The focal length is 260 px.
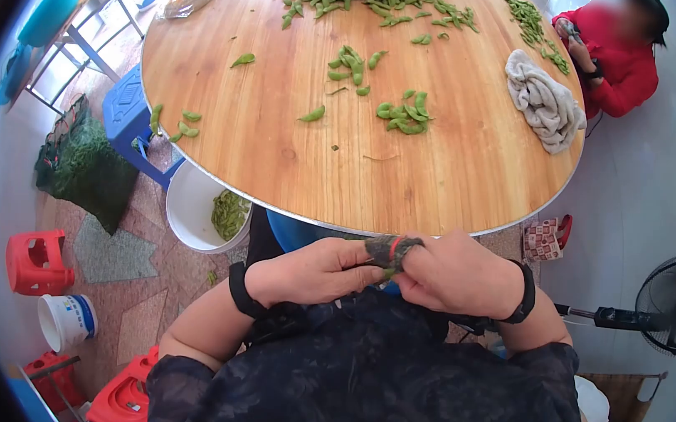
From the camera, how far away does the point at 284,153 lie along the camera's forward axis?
0.32 meters

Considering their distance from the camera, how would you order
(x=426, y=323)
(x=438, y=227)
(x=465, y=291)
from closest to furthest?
(x=465, y=291), (x=438, y=227), (x=426, y=323)

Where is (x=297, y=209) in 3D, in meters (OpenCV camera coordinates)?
(-0.049, -0.002, 0.308)

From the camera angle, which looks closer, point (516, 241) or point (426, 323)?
point (426, 323)

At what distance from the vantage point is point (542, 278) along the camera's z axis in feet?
3.49

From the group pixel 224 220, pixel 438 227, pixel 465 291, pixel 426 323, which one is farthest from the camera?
pixel 224 220

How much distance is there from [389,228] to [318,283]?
0.415ft

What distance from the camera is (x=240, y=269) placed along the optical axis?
24.5cm

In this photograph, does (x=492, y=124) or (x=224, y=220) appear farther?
(x=224, y=220)

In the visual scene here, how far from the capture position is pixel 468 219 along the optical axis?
1.062 ft

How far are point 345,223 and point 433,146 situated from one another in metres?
0.17

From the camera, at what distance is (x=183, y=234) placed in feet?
2.26

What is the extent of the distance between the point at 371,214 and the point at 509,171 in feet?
0.81

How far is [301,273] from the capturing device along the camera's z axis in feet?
0.75

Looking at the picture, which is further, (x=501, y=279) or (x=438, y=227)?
(x=438, y=227)

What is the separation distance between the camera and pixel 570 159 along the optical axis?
14.23 inches

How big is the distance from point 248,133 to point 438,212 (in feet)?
0.91

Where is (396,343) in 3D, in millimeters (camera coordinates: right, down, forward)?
(59, 141, 239)

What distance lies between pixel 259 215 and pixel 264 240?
56 millimetres

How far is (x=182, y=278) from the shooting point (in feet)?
3.27

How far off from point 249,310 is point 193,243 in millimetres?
578

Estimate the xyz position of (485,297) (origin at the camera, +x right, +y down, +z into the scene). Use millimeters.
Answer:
(130, 77, 190)

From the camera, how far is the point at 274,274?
23.2 cm
